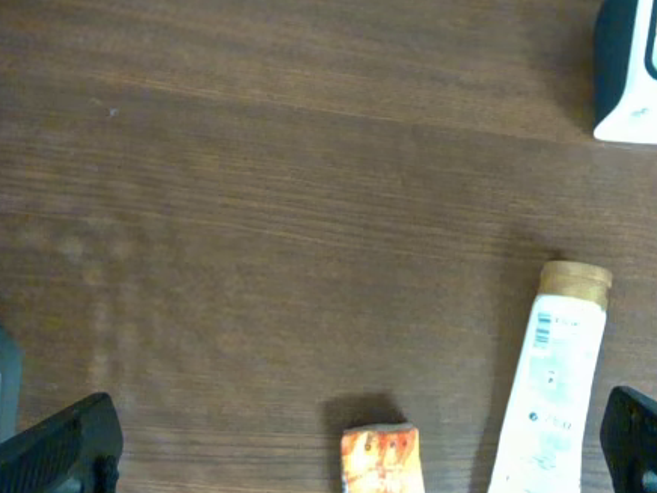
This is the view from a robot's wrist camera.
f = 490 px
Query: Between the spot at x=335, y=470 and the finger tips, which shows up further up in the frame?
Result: the finger tips
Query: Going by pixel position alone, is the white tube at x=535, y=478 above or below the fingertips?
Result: below
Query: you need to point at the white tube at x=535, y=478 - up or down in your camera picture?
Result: down
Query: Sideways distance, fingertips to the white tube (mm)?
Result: 120 mm right
